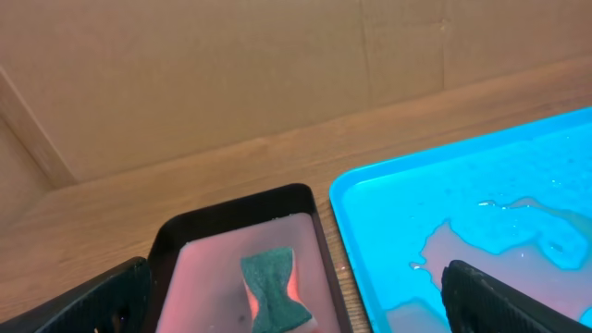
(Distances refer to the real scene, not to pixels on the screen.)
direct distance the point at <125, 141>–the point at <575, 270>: 72 cm.
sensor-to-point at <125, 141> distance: 63 cm.
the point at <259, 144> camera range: 60 cm.
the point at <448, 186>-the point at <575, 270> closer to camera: The point at <575, 270>.
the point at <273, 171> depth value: 49 cm.
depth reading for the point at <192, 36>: 54 cm.
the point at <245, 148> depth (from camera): 60 cm.
